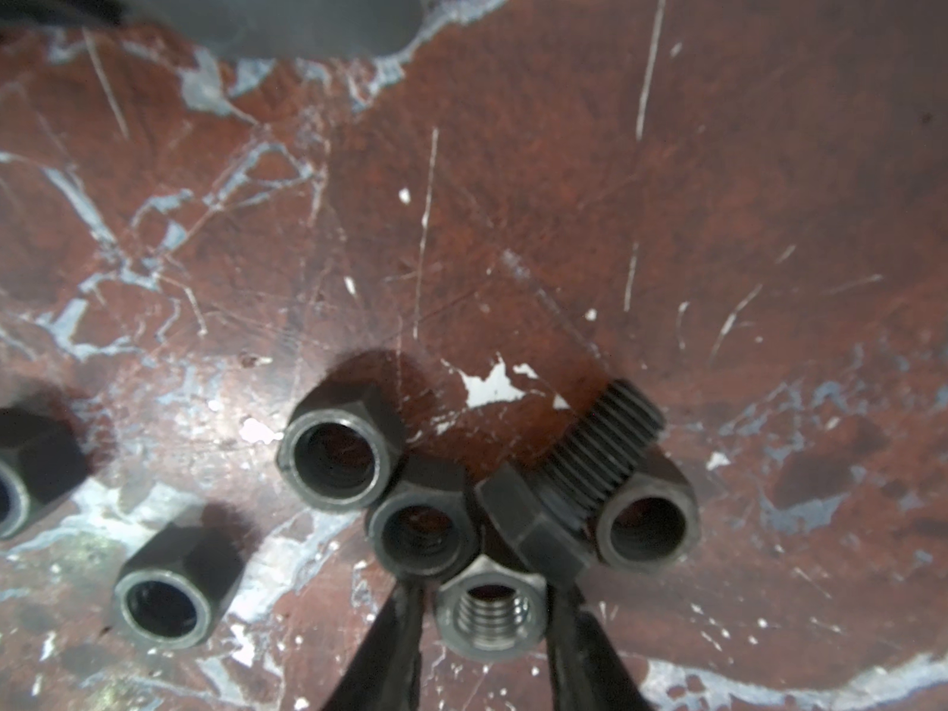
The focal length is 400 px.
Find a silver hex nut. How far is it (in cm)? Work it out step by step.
Location: (488, 621)
Opposite edges: (437, 592), (543, 633)
Span in pixels = sqrt((543 - 437)**2 + (633 - 592)**2) = 114 px
Actual span ~ 2.4 cm
Depth = focal length * actual span / span in pixels = 400 * 2.4 / 114 = 8.4 cm
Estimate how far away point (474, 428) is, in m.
0.085
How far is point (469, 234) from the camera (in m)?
0.074
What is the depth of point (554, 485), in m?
0.073
